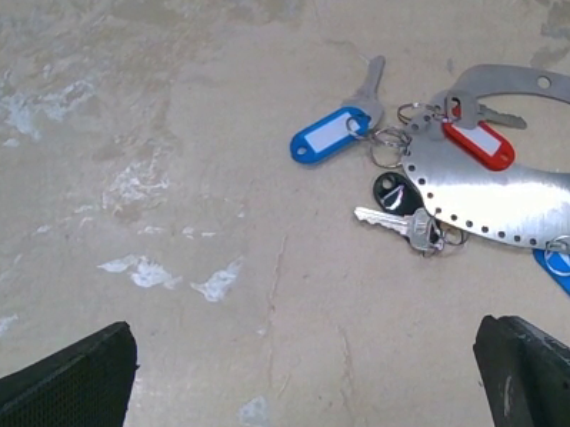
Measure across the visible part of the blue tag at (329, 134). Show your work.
Physical span ≈ 4.9 cm
Endpoints: (291, 157), (364, 114)
Span in pixels = √((364 − 291)² + (157 − 114)²) = 85 px
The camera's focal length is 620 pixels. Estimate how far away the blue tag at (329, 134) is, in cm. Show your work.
Distance = focal length × physical span / span in pixels = 620 × 4.9 / 85 = 35.7 cm
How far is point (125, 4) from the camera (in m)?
0.363
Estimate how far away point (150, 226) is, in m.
0.330
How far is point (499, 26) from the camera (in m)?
0.393
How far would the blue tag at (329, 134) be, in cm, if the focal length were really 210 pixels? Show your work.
Distance = focal length × physical span / span in pixels = 210 × 4.9 / 85 = 12.1 cm
